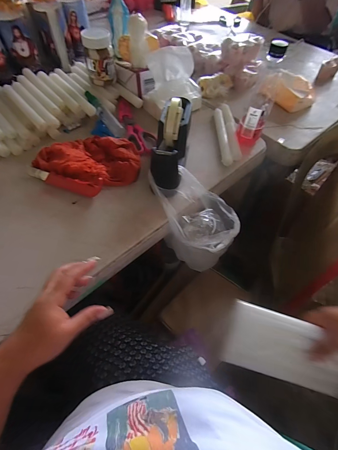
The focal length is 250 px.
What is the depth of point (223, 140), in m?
0.570
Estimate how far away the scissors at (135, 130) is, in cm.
60.2
